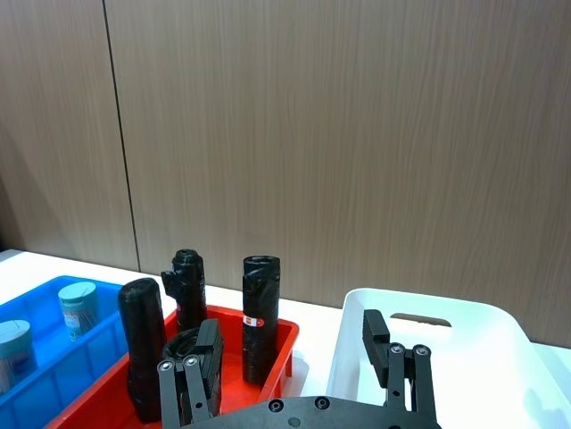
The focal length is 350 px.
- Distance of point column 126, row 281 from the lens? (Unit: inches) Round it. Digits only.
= 28
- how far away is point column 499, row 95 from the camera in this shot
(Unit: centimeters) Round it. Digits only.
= 45
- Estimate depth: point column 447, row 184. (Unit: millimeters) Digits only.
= 505
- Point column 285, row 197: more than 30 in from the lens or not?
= Nope
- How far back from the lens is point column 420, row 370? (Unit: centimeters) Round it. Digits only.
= 13
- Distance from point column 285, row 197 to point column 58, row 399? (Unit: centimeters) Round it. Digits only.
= 41
